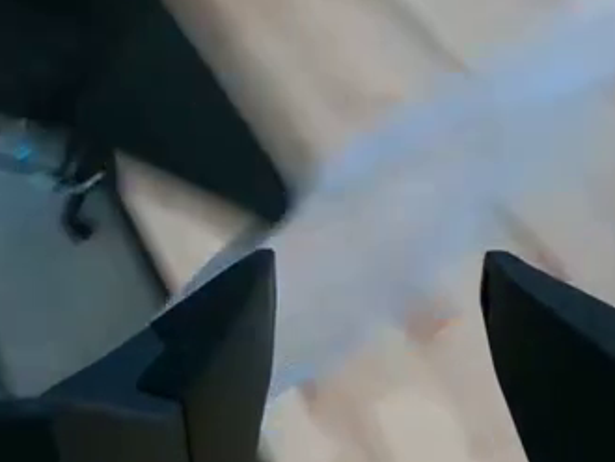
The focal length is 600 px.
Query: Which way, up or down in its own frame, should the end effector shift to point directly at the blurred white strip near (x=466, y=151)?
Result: down
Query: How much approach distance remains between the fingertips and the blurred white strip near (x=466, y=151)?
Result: 9.6 in
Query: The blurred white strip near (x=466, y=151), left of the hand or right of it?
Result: right
